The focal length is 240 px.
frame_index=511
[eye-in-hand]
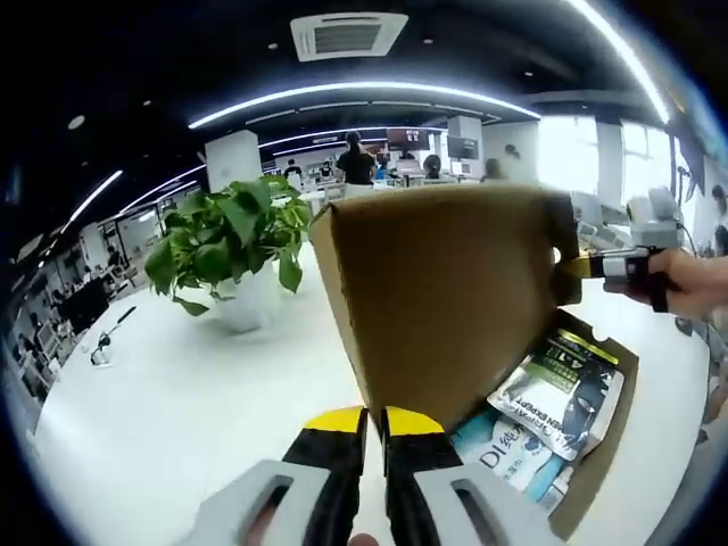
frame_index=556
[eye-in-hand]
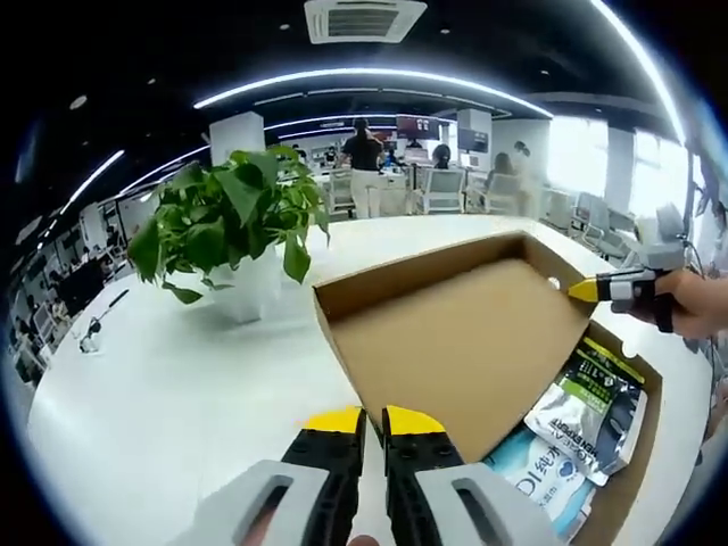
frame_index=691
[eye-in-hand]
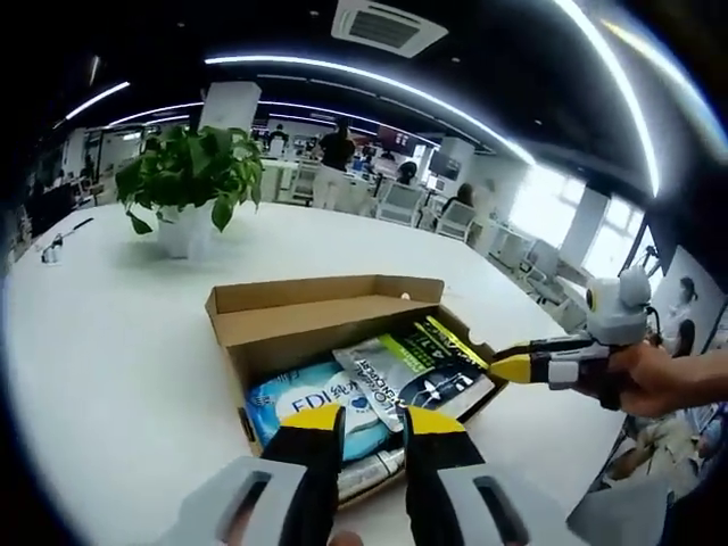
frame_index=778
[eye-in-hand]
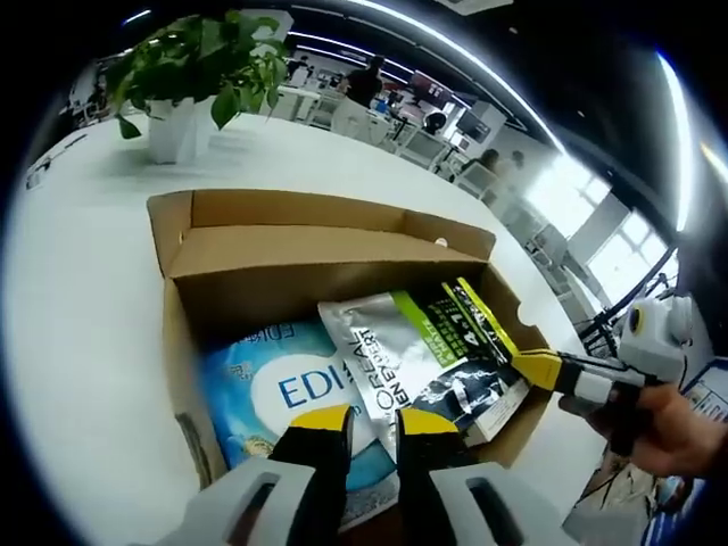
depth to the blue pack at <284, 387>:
12.1 cm
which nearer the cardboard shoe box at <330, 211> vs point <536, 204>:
the cardboard shoe box at <330, 211>
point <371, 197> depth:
44.7 cm
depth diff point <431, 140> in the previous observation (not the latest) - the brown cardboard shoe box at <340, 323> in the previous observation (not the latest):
468.3 cm
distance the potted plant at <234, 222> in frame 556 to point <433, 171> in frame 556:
235.6 cm
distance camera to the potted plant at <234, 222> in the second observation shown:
26.2 cm
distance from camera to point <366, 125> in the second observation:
213.8 cm
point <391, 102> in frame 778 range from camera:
370.0 cm
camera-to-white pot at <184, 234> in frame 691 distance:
37.3 cm
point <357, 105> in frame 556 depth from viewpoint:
419.5 cm
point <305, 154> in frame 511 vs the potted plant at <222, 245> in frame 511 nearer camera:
the potted plant at <222, 245> in frame 511
